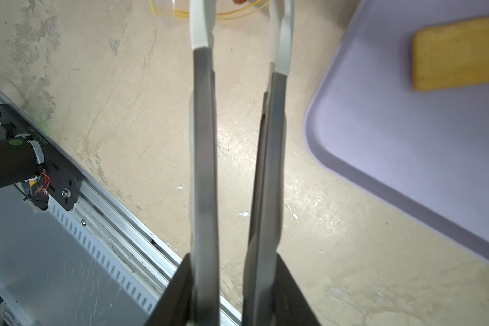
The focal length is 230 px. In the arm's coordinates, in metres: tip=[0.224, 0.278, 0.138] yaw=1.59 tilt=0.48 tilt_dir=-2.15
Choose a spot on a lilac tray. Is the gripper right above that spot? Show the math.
Lilac tray: at (457, 153)
Spot straight below the gripper: (290, 171)
Error right in the image ≈ 0.113 m
Error up in the image ≈ 0.029 m
Image right, in the arm's axes = (cos(yaw), sin(yaw)) = (cos(1.59), sin(1.59)) = (-0.019, 1.000)
Image up, in the arm's axes = (-sin(yaw), cos(yaw)) = (-1.000, -0.019)
Move = error right × image right + error up × image up = 0.113 × (-0.019, 1.000) + 0.029 × (-1.000, -0.019) = (-0.031, 0.112) m
Target = tip + move = (0.224, 0.278) + (-0.031, 0.112) = (0.193, 0.390) m
Length of the move = √((-0.031)² + 0.112²) = 0.116 m
Lined up (within 0.02 m)? 0.116 ≥ 0.02, so no
